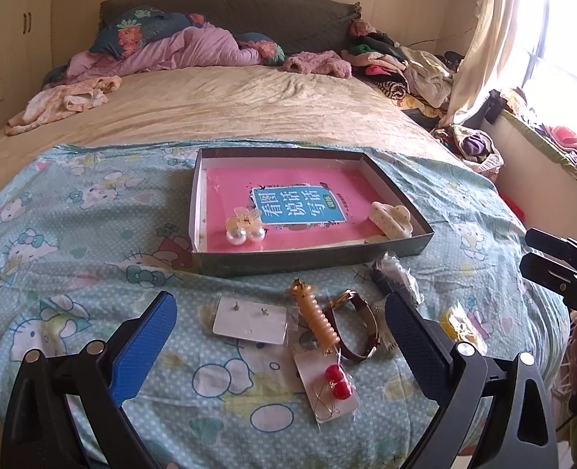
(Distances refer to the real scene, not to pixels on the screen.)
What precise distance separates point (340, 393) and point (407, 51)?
2270mm

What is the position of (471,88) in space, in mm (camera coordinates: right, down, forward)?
(1302, -998, 1247)

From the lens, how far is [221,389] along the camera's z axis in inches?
7.22

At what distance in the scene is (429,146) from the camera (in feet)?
2.318

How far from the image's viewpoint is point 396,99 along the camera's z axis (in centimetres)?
145.6

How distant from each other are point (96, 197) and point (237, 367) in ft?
1.040

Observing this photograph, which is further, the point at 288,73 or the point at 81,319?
the point at 288,73

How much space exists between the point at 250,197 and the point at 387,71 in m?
1.626

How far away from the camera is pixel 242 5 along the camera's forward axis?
1.330 meters

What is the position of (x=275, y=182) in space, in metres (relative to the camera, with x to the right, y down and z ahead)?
(-0.021, -0.083, 0.402)

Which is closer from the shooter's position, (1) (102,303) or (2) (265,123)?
(1) (102,303)

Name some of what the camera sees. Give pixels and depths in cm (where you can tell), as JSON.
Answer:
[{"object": "watch", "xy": [357, 330], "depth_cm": 24.6}, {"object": "coiled hair tie", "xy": [317, 317]}]

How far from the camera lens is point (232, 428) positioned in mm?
162

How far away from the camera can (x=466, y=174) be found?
1.838ft

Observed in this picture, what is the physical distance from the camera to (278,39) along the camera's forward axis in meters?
1.526

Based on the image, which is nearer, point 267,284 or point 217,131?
point 267,284

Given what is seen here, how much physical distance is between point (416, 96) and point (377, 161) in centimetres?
144.6

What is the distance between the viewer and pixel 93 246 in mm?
255
